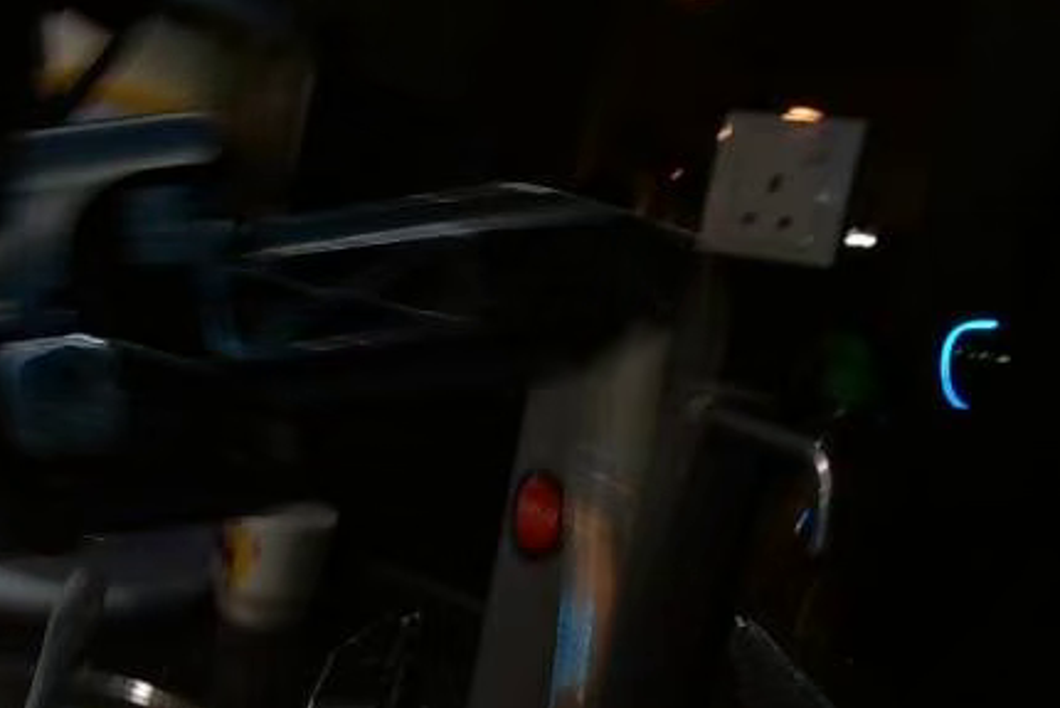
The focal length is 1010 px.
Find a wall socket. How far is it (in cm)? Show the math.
Position in the image: (780, 173)
Endpoints: (769, 260), (793, 119)
Span in pixels = √((793 - 769)² + (260 - 119)²) = 143 px
True span ≈ 7.8 cm
Distance = focal length · true span / span in pixels = 1010 · 7.8 / 143 = 55.1 cm
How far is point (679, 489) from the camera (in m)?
0.468
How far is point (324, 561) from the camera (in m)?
0.696
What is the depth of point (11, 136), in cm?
13.8
